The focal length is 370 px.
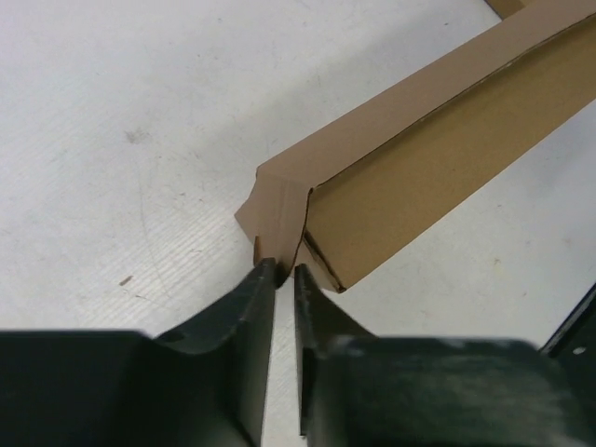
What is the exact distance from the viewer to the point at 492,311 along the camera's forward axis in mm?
391

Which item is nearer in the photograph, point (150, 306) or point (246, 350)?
point (246, 350)

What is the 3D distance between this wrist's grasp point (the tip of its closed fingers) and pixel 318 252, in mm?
21

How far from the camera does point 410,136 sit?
0.584 ft

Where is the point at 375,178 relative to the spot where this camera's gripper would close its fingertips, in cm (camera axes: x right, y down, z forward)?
(4.2, -4.0, 2.2)

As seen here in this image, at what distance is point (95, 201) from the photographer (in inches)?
12.55

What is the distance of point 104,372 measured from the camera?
0.031 metres

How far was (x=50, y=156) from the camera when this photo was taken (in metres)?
0.314

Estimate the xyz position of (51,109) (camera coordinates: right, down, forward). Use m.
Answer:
(-0.214, -0.104, 0.317)

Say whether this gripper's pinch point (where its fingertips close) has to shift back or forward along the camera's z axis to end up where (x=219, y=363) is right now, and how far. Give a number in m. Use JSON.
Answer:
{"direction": "back", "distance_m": 0.107}

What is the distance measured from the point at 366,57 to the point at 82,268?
343 mm

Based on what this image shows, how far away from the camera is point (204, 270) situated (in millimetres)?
333

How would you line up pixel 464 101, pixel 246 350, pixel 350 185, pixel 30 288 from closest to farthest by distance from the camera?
pixel 246 350, pixel 350 185, pixel 464 101, pixel 30 288

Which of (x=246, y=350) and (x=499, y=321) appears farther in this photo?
(x=499, y=321)

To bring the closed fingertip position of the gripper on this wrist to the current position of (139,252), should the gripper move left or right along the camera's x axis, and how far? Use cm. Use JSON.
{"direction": "left", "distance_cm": 13.4}

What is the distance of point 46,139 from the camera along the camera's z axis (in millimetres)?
314

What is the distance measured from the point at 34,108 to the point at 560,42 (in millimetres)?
394

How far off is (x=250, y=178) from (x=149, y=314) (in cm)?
15.2

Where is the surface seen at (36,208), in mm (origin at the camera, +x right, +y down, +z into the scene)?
(-221, -17, 309)

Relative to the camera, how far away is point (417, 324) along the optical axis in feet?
1.219

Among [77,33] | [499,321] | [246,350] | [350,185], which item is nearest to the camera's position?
[246,350]

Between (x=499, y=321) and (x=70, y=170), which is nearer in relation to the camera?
(x=70, y=170)

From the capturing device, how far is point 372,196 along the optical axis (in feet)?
0.559

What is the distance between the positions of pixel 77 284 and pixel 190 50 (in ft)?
0.775

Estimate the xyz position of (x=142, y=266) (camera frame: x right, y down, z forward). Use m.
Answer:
(-0.135, 0.035, 0.323)

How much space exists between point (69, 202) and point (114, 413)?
0.340 m

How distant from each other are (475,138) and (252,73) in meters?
0.238
